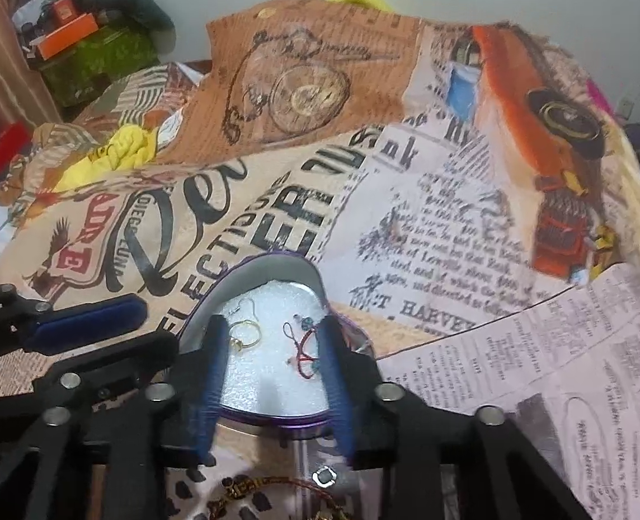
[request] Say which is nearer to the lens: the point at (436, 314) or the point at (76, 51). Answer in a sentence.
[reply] Measured from the camera, the closer of the point at (436, 314) and the point at (76, 51) is the point at (436, 314).
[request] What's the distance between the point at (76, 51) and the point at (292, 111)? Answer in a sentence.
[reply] The distance from the point at (76, 51) to the point at (292, 111) is 126.7cm.
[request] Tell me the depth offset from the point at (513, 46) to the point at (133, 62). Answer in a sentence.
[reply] The difference in camera distance, the point at (133, 62) minus the point at (513, 46), is 79.4cm.
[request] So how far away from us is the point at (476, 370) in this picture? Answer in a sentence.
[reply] The distance between the lens and the point at (476, 370) is 17.5cm.
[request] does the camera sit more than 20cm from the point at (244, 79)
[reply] yes
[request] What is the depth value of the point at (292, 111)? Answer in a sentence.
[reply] The point at (292, 111) is at a depth of 48.5cm.
